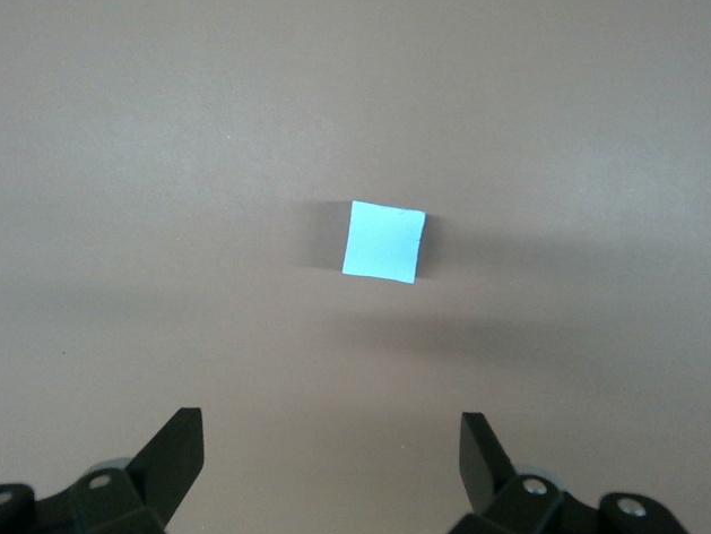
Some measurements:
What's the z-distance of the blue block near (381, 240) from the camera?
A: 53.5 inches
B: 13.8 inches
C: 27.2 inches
B

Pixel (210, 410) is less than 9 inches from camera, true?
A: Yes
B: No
B

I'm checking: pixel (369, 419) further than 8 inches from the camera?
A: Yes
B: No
A

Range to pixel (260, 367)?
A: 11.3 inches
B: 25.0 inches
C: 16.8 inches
C

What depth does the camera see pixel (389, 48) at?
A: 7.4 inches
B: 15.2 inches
B

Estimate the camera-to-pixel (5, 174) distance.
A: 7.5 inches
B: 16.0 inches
B

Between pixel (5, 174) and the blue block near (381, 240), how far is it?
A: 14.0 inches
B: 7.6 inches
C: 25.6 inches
A

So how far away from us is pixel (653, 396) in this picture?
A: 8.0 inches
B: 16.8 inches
B

